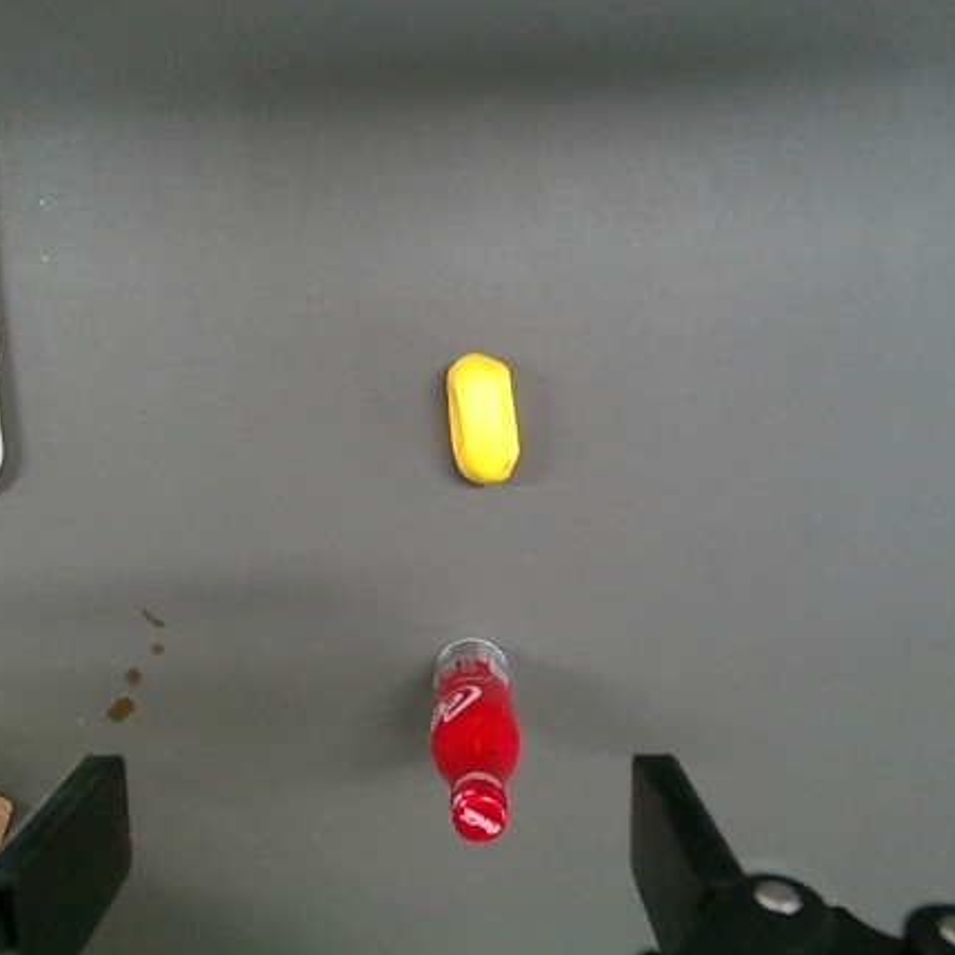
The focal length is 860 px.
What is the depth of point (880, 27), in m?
0.533
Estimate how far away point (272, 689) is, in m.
0.610
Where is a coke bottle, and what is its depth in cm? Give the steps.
Location: (474, 745)
Endpoints: (429, 741), (520, 741)
Apparent span = 520 - 429 = 91 px
True span: about 5.2 cm
Depth = focal length * true span / apparent span = 860 * 5.2 / 91 = 49.1 cm
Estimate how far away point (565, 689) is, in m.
0.606
